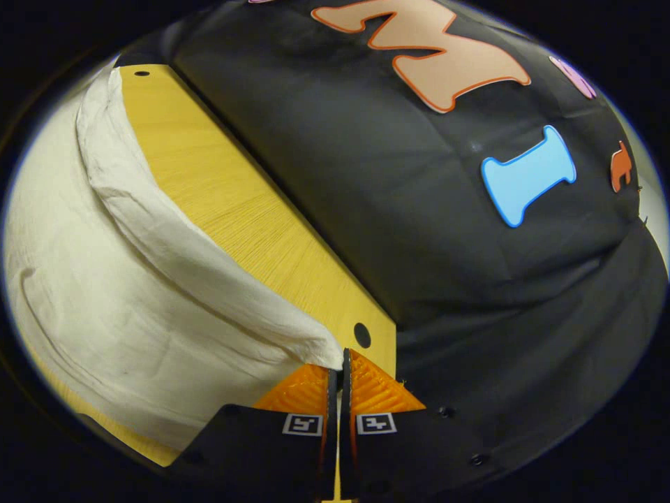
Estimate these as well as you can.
Measured from the camera, the farther of the spot at pixel (390, 311) and the spot at pixel (451, 250) is the spot at pixel (390, 311).
In this image, the depth of the spot at pixel (379, 359) is roughly 400 mm.
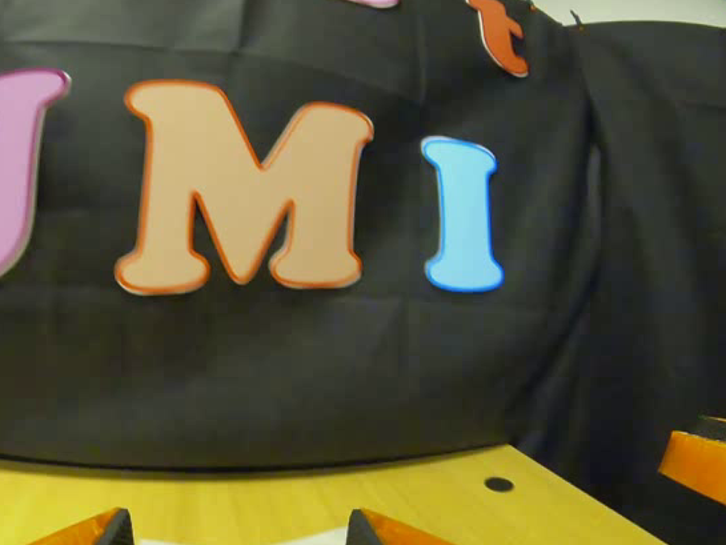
Measured from the camera, the farther of the spot at pixel (394, 387) and the spot at pixel (510, 73) is the spot at pixel (510, 73).
In this image, the depth of the spot at pixel (84, 319) is roughly 428 mm.
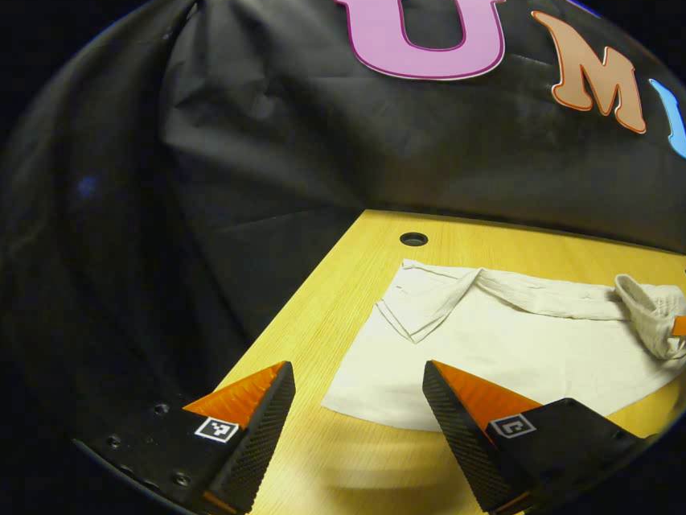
Measured from the camera, the farther of the spot at pixel (497, 256) and the spot at pixel (460, 186) is the spot at pixel (460, 186).
In this image, the depth of the spot at pixel (236, 191) is roughly 522 mm.
